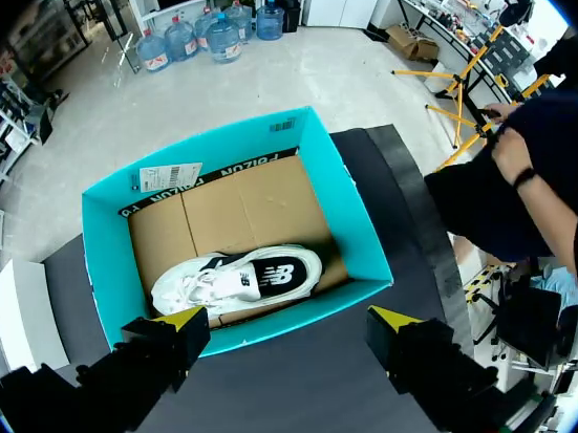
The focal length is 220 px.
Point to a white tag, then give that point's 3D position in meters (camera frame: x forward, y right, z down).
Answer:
(170,176), at (0.338, -0.204, -0.071)

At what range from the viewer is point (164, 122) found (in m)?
1.356

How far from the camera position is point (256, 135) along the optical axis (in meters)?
0.336

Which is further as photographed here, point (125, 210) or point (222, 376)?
point (125, 210)

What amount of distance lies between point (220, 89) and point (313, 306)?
5.652 ft

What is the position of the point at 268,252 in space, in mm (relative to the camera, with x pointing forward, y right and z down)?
(324, -31, 53)

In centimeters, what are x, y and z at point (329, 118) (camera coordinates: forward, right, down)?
(145.2, 29.0, -70.0)

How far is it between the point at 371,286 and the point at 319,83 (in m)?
1.753

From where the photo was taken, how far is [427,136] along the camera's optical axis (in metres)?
1.505

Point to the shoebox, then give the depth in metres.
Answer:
(105, 244), 0.277 metres

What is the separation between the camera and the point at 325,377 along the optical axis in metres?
0.341

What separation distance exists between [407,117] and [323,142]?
1710 mm

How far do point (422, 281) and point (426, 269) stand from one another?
0.029 metres

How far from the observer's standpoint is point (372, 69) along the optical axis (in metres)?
1.686

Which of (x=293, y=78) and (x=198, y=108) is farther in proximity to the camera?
(x=293, y=78)

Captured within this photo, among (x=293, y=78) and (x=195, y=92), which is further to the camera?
(x=293, y=78)

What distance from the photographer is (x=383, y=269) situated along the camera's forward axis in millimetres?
262

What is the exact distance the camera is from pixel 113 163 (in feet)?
4.078

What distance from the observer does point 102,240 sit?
27.0cm
